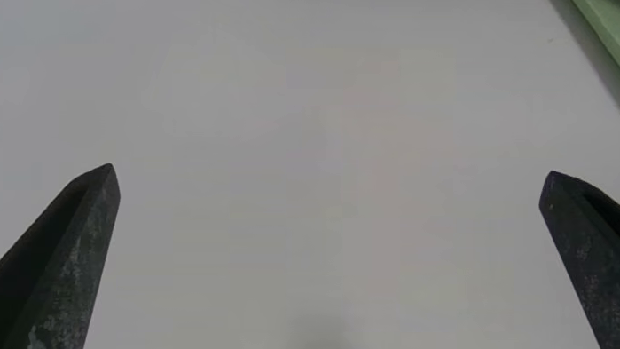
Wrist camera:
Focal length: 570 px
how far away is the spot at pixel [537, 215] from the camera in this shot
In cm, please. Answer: 24.6 cm
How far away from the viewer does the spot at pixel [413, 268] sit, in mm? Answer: 229 mm
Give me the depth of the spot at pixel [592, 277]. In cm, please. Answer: 10.4 cm
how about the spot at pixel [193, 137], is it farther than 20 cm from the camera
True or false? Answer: True
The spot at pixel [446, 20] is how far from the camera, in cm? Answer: 36.4 cm
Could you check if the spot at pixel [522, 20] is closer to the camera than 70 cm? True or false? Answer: True
